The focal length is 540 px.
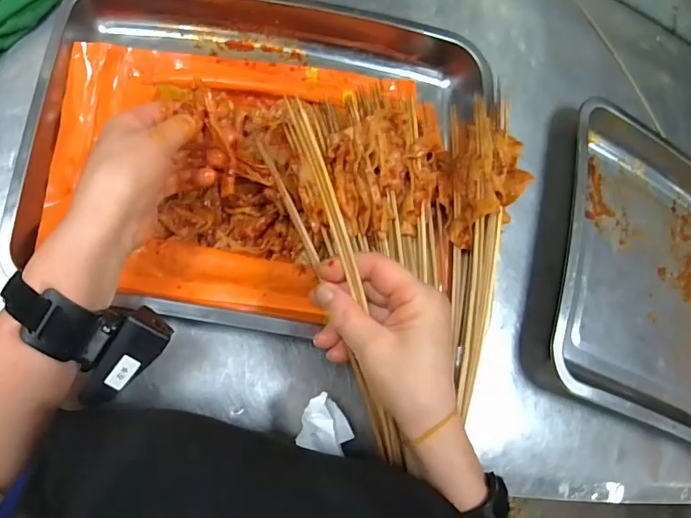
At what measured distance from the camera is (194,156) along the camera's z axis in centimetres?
36.5

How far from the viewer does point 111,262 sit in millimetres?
299

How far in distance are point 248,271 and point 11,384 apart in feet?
0.643

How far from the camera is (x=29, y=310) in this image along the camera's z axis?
26.3cm

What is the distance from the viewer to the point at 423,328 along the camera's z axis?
0.321m

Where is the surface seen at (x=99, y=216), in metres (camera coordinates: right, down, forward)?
(-0.136, -0.026, 0.278)

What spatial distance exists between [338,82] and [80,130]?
232 mm

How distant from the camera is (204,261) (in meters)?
0.396

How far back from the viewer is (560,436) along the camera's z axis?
1.533 ft

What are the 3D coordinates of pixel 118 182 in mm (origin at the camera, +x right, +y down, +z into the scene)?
(-125, -45, 282)

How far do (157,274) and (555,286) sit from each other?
0.364m

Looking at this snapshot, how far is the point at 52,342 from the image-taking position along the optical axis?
268 millimetres

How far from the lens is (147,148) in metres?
0.294

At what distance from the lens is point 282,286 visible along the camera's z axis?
41.2 centimetres

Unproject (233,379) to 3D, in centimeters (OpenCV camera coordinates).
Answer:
(-8.5, 9.4, 40.6)

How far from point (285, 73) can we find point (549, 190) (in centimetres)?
27.9

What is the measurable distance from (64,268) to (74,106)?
0.678ft
